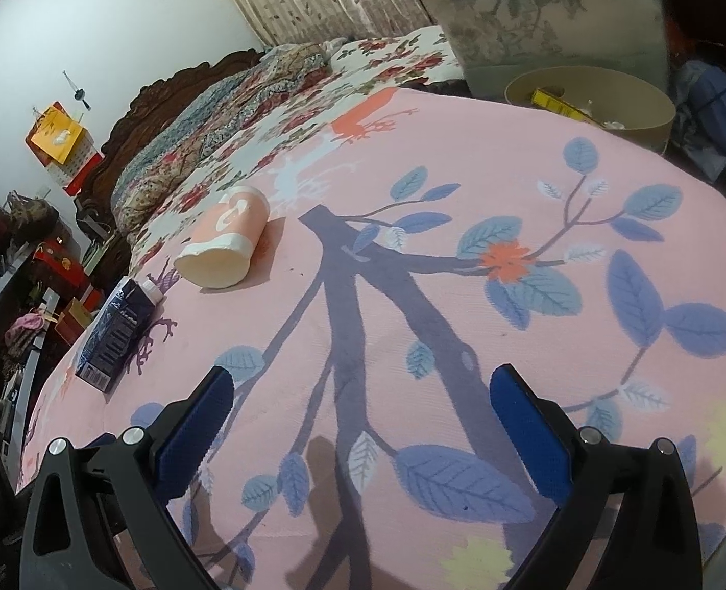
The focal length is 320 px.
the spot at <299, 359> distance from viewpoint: 0.168m
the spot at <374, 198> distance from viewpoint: 0.237m
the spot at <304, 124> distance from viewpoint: 0.770m
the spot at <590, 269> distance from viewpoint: 0.124m
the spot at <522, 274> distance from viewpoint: 0.141m
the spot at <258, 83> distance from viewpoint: 1.294m
